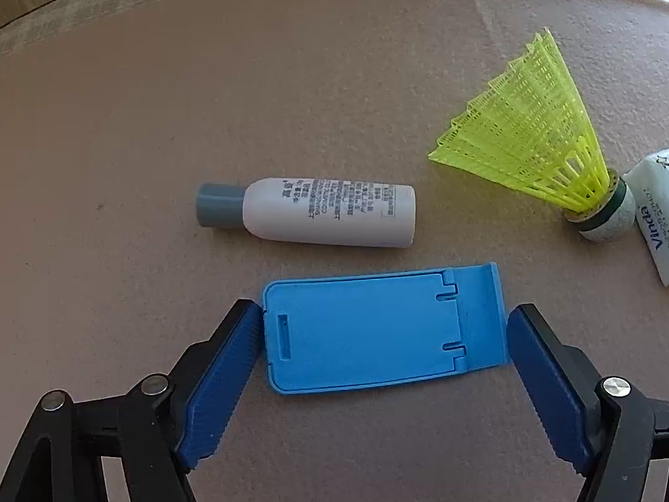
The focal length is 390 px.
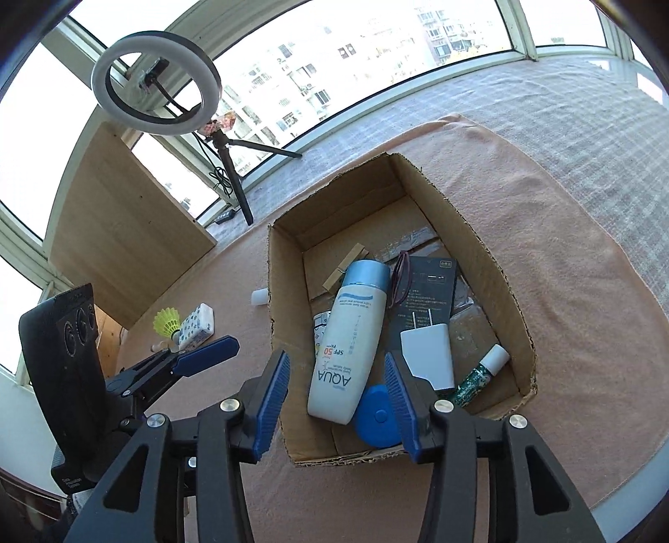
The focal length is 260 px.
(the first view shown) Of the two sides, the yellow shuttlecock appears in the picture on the right.
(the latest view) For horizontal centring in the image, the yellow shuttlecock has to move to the right.
